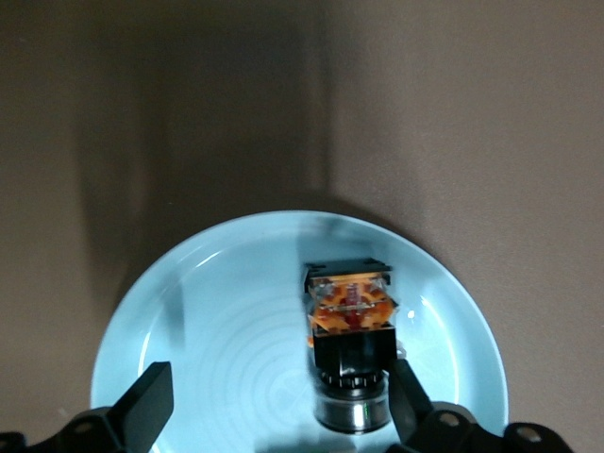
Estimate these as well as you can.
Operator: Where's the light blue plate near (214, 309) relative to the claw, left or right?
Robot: Left
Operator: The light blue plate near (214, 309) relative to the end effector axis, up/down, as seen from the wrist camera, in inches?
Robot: Up 1.0 inches
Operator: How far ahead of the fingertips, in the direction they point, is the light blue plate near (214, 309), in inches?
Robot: 0.3 inches
